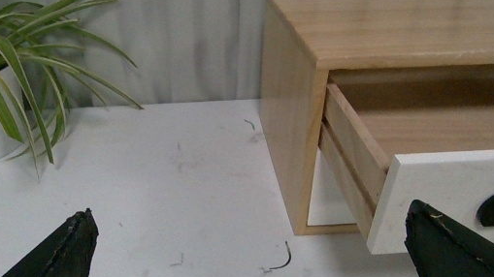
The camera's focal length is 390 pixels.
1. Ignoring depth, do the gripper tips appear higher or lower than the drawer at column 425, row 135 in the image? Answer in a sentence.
In the image, the gripper tips appear lower than the drawer at column 425, row 135.
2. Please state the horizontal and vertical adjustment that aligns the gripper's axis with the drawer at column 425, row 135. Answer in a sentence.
It's 19.5 cm right and 11.8 cm down in the gripper's frame.
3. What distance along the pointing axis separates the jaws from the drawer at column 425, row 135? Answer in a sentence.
That'd be 22.5 cm.
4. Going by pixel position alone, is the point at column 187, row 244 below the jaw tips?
Yes.
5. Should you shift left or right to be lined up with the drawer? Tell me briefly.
My answer: right.
